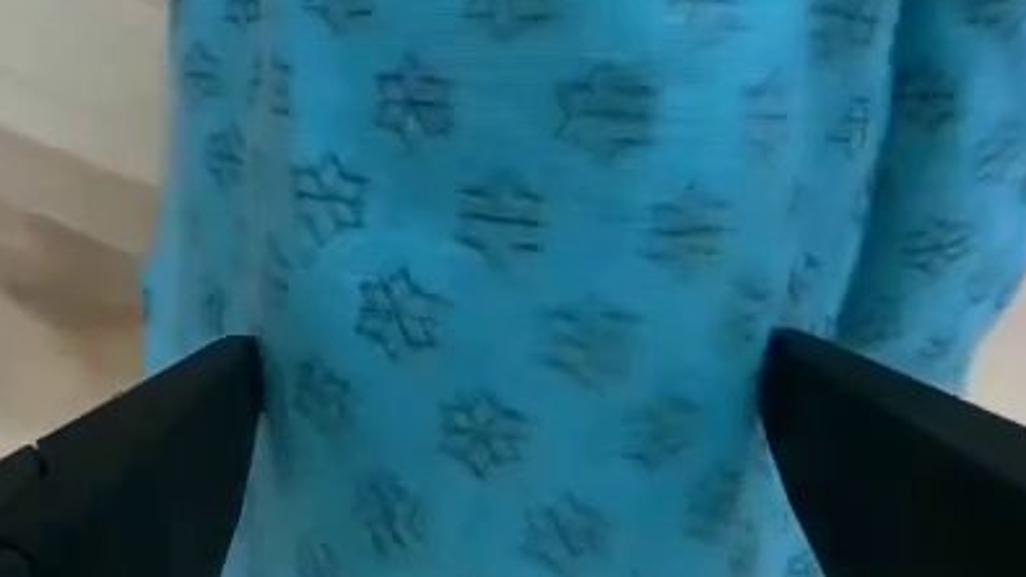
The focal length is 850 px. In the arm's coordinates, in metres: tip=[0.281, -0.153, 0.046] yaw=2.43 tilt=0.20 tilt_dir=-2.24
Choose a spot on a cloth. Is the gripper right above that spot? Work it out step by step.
Cloth: at (585, 219)
Where the gripper would land: (535, 381)
Error right in the image ≈ 0.003 m
Error up in the image ≈ 0.024 m
Image right, in the arm's axes = (cos(yaw), sin(yaw)) = (cos(2.43), sin(2.43)) = (-0.757, 0.653)
Image up, in the arm's axes = (-sin(yaw), cos(yaw)) = (-0.653, -0.757)
Move = error right × image right + error up × image up = 0.003 × (-0.757, 0.653) + 0.024 × (-0.653, -0.757) = (-0.018, -0.016) m
New position = tip + move = (0.281, -0.153) + (-0.018, -0.016) = (0.263, -0.169) m
Distance to move = √((-0.018)² + (-0.016)²) = 0.024 m
Lined up (within 0.02 m)? 0.024 ≥ 0.02, so no
